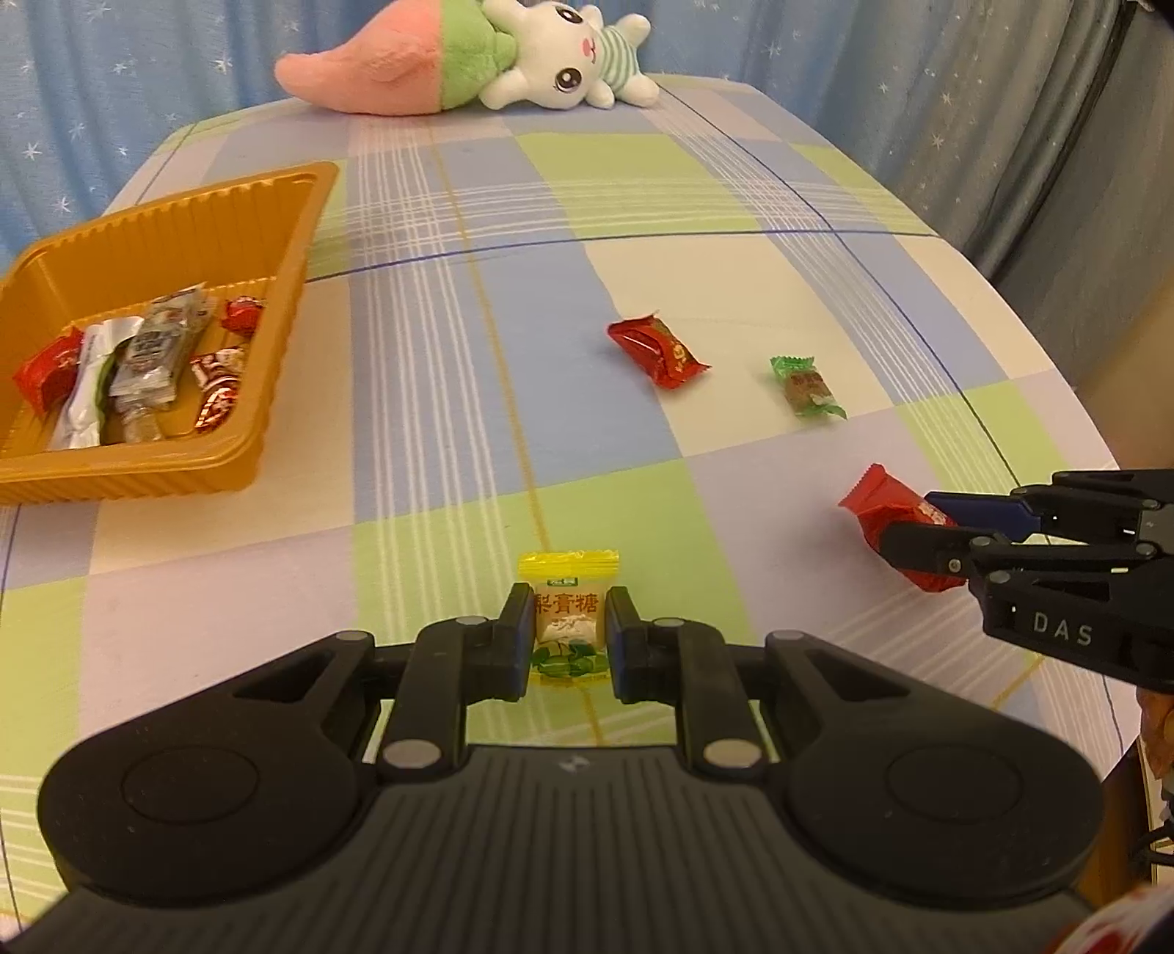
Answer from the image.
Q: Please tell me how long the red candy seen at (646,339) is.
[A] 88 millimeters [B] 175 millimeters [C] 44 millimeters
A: [C] 44 millimeters
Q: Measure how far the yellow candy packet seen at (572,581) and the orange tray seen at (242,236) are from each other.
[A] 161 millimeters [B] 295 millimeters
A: [B] 295 millimeters
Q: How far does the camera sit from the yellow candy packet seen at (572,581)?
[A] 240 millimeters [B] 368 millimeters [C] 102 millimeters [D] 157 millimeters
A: [D] 157 millimeters
